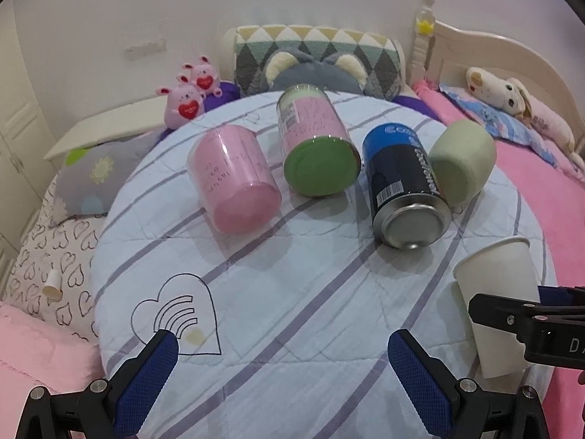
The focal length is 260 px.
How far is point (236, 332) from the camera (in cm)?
15.6
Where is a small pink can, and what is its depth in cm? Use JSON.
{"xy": [230, 174], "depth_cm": 16.5}
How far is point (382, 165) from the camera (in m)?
0.184
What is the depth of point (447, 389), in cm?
6.2
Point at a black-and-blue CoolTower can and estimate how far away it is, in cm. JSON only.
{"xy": [411, 214], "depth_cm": 15.9}
